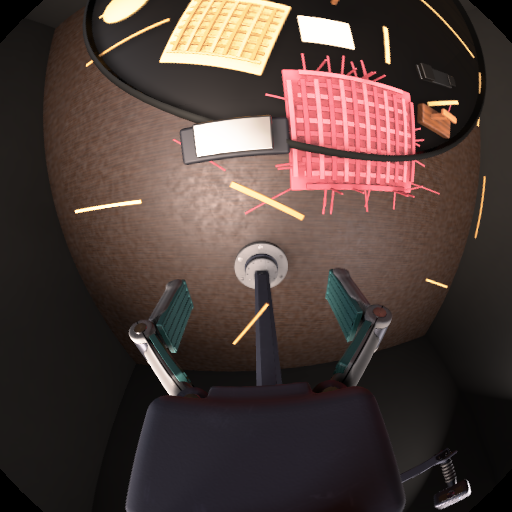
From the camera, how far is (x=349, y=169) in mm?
388

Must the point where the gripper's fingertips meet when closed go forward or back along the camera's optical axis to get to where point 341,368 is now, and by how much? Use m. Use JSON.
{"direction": "back", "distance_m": 0.069}

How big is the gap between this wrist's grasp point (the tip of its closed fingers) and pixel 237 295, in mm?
1400

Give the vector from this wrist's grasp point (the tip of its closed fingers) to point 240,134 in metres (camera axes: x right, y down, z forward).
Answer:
(-0.030, -0.245, 0.186)

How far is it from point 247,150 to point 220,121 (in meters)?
0.077

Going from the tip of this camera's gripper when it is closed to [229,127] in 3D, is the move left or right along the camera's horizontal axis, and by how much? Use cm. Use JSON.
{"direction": "left", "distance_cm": 5.0}

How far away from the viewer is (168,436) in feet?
0.111

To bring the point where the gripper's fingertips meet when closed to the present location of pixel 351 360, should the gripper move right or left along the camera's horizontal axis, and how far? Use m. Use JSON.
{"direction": "right", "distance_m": 0.036}

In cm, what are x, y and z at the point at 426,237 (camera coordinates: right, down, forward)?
(147.0, -16.0, 128.5)

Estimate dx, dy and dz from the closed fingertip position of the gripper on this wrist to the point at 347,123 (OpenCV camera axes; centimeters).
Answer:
(19.2, -30.3, 19.4)

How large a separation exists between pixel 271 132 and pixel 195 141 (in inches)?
5.63

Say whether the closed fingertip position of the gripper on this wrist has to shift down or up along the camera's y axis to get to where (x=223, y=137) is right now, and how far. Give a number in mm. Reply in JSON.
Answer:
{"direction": "up", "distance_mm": 241}

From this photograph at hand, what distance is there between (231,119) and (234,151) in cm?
6.3

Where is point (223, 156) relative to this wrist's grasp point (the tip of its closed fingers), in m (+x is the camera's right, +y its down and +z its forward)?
(-0.065, -0.218, 0.223)

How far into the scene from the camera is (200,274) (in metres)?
1.408

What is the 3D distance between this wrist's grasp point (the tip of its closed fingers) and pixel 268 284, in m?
1.015

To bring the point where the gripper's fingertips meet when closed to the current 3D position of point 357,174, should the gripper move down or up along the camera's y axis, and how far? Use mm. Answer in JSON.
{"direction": "up", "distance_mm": 204}

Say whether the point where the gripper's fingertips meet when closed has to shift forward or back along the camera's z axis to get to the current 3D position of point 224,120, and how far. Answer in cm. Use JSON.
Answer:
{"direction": "forward", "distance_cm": 17.1}

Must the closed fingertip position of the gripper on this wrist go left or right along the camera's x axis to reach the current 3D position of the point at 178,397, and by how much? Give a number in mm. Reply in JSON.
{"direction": "left", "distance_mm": 25}

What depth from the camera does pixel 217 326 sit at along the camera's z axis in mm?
1662
